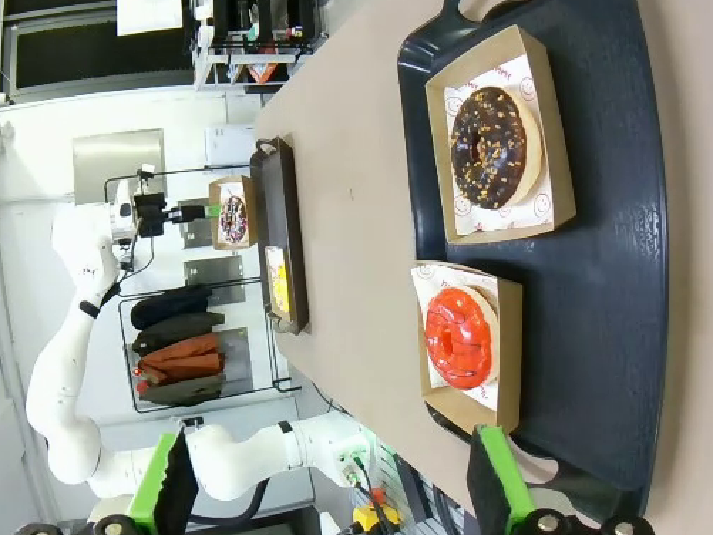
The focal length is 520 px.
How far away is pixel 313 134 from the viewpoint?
83.1 cm

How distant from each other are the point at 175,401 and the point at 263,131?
379.8 cm

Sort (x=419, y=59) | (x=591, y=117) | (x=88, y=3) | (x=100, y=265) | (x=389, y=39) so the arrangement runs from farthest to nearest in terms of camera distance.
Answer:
1. (x=88, y=3)
2. (x=100, y=265)
3. (x=389, y=39)
4. (x=419, y=59)
5. (x=591, y=117)

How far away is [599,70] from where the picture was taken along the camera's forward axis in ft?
0.977

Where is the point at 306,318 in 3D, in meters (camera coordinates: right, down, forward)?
(-0.095, 0.097, 0.983)

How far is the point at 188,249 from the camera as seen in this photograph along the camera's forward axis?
433.8 centimetres

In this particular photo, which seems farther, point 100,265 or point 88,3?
point 88,3

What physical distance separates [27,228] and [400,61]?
4.326 metres

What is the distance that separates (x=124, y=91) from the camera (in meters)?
4.005

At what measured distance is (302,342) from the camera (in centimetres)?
104.2

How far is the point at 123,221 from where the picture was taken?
0.919 m

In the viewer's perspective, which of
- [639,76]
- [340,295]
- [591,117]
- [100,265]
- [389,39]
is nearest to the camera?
[639,76]

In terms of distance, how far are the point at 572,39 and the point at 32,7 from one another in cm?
500.1

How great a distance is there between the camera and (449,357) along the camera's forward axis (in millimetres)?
450

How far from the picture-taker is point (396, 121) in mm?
574

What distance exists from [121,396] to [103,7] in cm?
355.8

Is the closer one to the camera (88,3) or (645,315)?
(645,315)

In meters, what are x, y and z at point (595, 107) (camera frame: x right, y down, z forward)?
(0.160, -0.107, 0.308)

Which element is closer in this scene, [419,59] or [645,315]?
[645,315]

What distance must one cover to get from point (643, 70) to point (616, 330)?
0.550 feet

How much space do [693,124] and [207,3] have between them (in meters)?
3.110

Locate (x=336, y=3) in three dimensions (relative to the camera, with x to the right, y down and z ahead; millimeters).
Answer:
(-92, -1513, 2694)

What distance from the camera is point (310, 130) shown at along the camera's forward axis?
0.838 m
